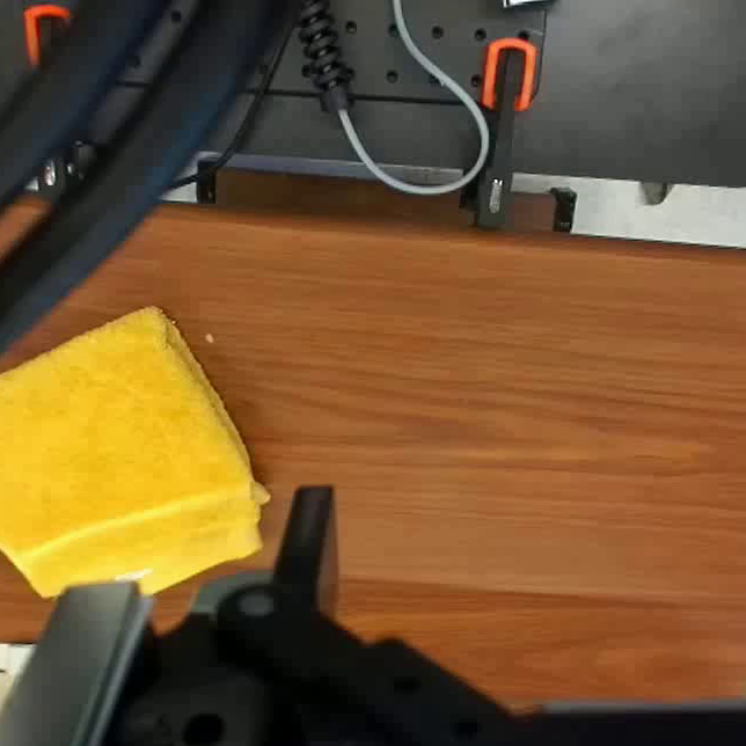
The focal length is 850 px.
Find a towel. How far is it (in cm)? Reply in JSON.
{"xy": [92, 452], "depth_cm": 52.1}
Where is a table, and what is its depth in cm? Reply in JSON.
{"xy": [514, 382], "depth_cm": 54.1}
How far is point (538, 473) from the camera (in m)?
0.566
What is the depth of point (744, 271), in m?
0.513
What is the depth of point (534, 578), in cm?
59.7
